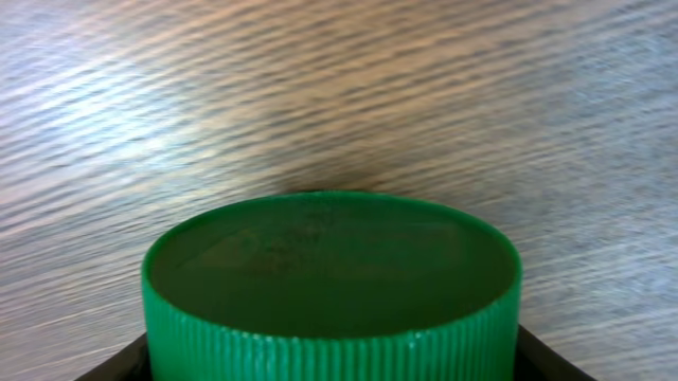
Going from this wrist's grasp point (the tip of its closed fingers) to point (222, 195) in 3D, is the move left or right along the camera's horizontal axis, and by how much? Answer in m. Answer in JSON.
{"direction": "left", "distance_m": 0.034}

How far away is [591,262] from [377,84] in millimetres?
84

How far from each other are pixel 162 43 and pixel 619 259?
146mm

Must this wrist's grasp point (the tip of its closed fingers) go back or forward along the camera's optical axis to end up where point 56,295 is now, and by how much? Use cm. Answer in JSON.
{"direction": "forward", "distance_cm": 1.9}

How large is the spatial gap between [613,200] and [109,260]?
155 millimetres

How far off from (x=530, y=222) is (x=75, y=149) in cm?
13.7

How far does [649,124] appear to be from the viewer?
93 mm

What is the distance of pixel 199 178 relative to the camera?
10.2 cm

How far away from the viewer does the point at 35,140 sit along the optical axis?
102 mm

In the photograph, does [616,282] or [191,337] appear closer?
[191,337]

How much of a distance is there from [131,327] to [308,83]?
100 millimetres

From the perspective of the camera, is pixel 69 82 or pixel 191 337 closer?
pixel 191 337

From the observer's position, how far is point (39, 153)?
10.3 centimetres

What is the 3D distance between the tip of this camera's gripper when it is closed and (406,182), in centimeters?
4.2

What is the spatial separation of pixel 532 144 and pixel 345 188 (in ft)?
0.176

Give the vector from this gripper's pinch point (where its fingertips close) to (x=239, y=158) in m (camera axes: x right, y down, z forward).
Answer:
(-0.028, -0.043, 0.005)

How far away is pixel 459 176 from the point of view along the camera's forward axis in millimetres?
99

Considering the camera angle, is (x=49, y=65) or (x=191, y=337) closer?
(x=191, y=337)

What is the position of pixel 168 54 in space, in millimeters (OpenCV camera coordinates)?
(-47, -38, 94)

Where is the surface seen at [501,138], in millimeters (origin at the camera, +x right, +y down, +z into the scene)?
(45, -15, 96)

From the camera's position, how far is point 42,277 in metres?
0.113

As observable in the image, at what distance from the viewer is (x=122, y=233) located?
0.108 m

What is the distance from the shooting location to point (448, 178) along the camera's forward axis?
9.9cm

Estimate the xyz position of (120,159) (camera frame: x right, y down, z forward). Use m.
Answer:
(-0.066, -0.010, 0.102)

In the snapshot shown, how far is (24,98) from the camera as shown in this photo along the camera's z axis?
0.099m
